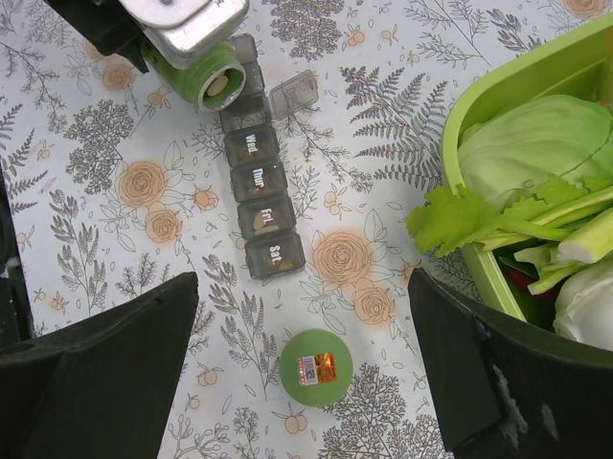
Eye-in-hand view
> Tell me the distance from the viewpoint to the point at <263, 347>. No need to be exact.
The point at <263, 347> sits about 0.27 m away.
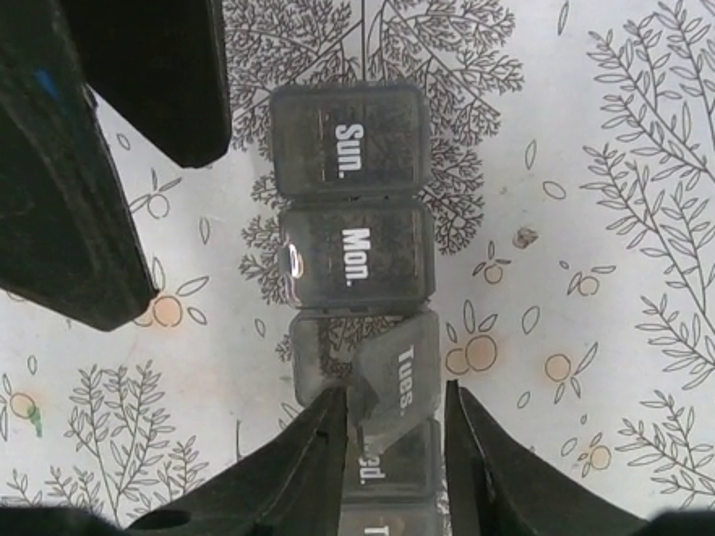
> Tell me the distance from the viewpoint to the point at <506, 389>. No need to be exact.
The point at <506, 389> sits about 0.19 m away.
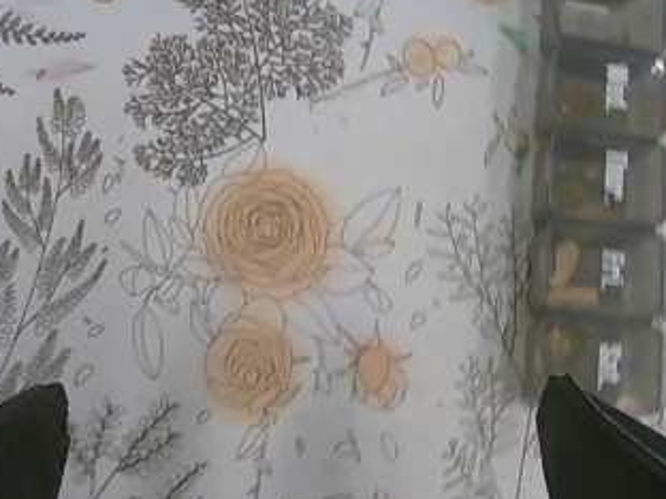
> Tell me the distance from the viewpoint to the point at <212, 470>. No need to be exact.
The point at <212, 470> sits about 0.24 m away.
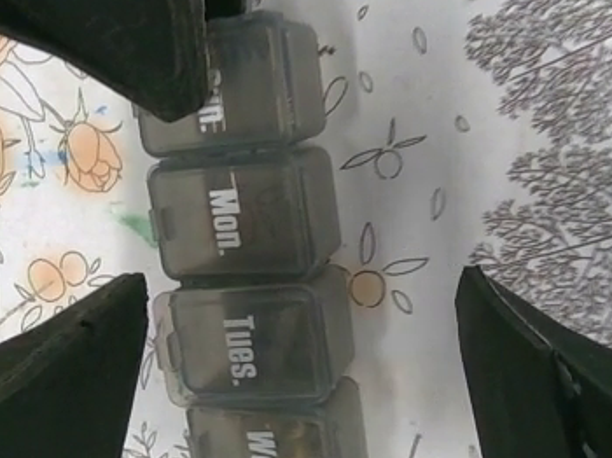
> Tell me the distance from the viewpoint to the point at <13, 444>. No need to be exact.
The point at <13, 444> sits about 0.09 m away.
